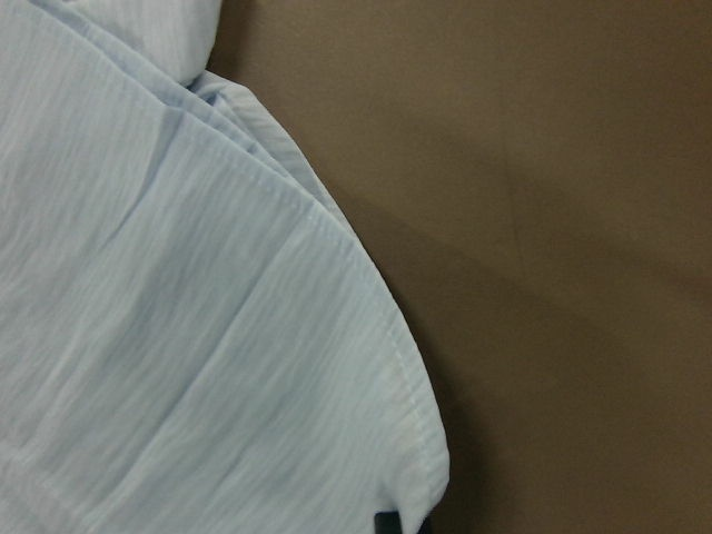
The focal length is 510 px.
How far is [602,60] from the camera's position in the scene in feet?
0.534

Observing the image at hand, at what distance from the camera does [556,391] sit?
16.8 cm

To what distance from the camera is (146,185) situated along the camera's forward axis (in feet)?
0.622

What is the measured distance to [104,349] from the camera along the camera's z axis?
7.82 inches

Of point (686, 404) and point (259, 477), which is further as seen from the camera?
point (259, 477)

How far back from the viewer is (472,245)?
17.3cm

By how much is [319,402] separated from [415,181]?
83 mm

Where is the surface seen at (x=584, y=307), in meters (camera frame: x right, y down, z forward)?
(0.073, 0.014, 0.166)

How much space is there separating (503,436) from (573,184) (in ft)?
0.283

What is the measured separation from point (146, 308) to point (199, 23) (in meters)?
0.104

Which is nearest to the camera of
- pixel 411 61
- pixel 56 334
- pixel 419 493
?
pixel 419 493

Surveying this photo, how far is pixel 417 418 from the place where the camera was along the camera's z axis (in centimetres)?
16.1

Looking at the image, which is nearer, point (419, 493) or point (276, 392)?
point (419, 493)

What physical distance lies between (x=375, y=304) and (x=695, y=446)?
0.359ft

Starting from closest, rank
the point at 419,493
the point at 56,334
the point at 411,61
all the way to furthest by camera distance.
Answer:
1. the point at 419,493
2. the point at 411,61
3. the point at 56,334

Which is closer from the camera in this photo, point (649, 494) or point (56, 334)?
point (649, 494)

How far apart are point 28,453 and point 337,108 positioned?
0.184 metres

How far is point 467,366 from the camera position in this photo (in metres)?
0.174

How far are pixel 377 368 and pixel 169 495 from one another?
0.096 metres

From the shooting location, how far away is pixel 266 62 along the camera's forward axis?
18.7 cm

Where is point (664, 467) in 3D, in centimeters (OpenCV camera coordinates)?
(9.7, 6.4, 16.2)

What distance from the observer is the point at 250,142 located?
181mm

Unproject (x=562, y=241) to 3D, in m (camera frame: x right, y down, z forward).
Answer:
(0.066, -0.008, 0.167)
